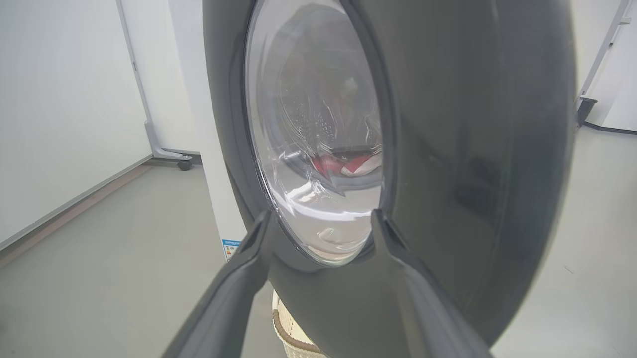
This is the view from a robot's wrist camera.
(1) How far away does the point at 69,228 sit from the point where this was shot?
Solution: ~64.7 centimeters
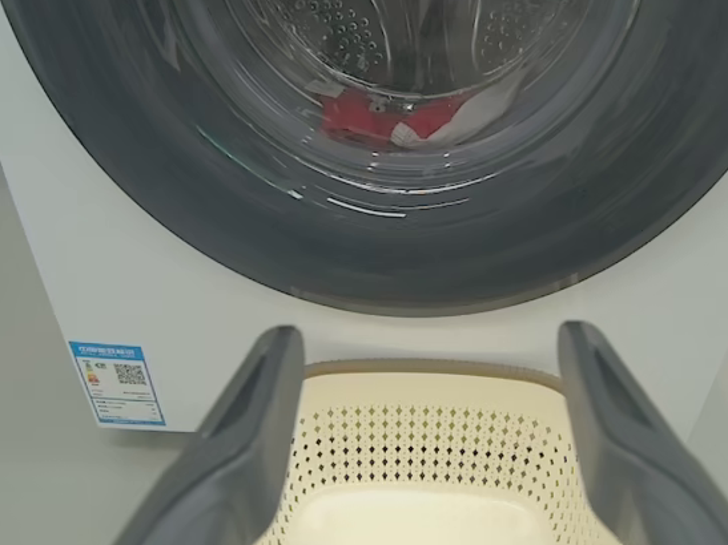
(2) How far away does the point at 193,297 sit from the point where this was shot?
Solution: ~55.1 centimeters
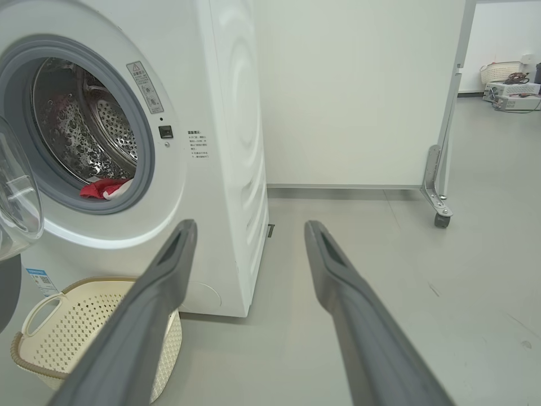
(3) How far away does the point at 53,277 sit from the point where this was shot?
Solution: ~62.5 centimeters
